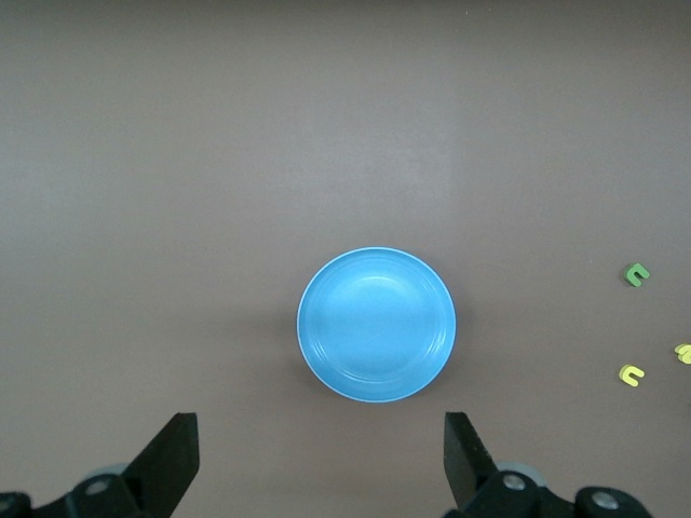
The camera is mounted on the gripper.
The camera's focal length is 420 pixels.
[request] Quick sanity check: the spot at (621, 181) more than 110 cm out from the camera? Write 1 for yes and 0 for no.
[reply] 0
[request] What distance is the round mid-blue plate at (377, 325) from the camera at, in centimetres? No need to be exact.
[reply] About 54 cm from the camera.
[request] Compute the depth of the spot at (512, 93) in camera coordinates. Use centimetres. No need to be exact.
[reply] Around 51 cm.
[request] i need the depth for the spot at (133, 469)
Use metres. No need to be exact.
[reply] Depth: 0.12 m.
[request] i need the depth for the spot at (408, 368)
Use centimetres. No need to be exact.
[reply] Estimated at 54 cm.
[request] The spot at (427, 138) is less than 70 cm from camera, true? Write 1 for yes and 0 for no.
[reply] 1
